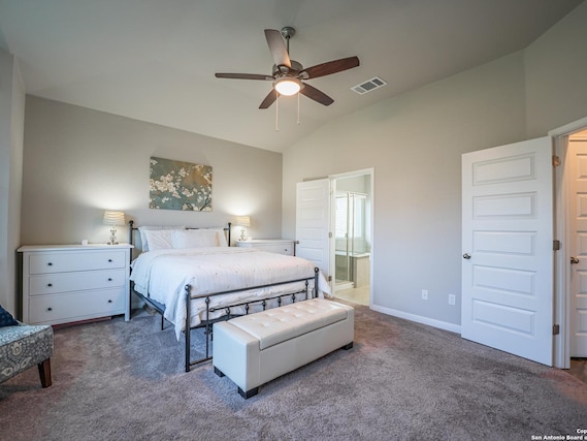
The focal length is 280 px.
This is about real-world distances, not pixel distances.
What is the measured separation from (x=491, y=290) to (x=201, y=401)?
311cm

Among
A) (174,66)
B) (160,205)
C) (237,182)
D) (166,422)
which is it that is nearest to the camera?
(166,422)

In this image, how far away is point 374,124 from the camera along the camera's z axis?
442 centimetres

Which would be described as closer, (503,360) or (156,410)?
(156,410)

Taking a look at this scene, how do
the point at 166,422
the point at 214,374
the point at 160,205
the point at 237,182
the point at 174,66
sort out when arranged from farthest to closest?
the point at 237,182
the point at 160,205
the point at 174,66
the point at 214,374
the point at 166,422

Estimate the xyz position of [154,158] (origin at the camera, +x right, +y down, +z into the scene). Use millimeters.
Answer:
(-2261, -1003, 4429)

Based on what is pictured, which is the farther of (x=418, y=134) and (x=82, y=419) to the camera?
(x=418, y=134)

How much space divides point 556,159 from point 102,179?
5.50 meters

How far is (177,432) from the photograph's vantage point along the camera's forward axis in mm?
1737

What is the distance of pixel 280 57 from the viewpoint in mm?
2375

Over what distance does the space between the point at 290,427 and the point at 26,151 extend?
4384mm

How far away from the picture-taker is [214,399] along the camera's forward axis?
2.08 metres

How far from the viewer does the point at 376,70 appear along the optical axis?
3552mm

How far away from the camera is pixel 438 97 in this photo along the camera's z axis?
146 inches

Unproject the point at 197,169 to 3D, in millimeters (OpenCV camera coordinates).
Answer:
(-1717, -902, 4886)

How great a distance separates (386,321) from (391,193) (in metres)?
1.86

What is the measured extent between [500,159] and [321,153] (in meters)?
2.94

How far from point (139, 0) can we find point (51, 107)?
7.45 feet

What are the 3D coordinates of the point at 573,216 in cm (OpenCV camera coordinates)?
(288, -4, 288)

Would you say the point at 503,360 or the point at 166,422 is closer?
the point at 166,422

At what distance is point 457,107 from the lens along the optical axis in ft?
11.6

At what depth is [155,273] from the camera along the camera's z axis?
299cm

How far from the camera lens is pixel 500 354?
2.90 metres
